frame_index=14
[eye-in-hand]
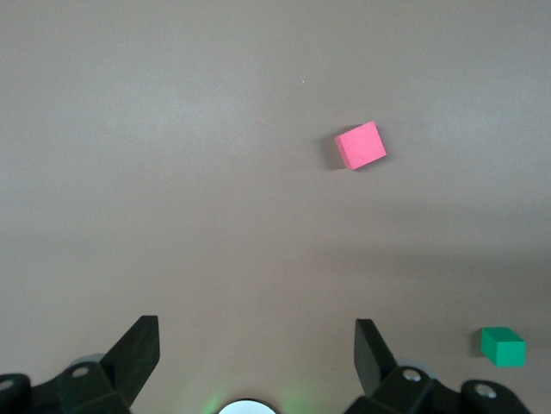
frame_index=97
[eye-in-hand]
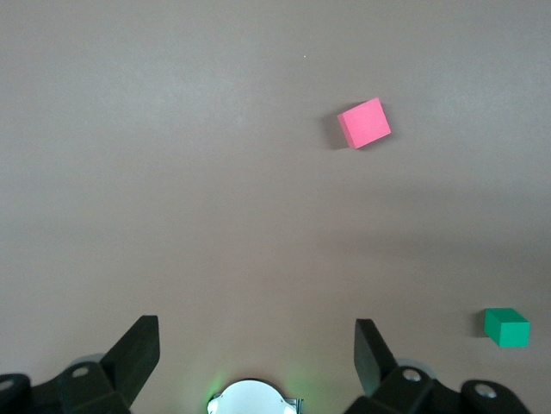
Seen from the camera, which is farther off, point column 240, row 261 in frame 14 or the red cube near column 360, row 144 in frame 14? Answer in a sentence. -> Of point column 240, row 261 in frame 14 and the red cube near column 360, row 144 in frame 14, the more distant from the viewpoint is point column 240, row 261 in frame 14.
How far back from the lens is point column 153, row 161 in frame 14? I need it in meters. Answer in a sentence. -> The picture puts point column 153, row 161 in frame 14 at a depth of 0.615 m.
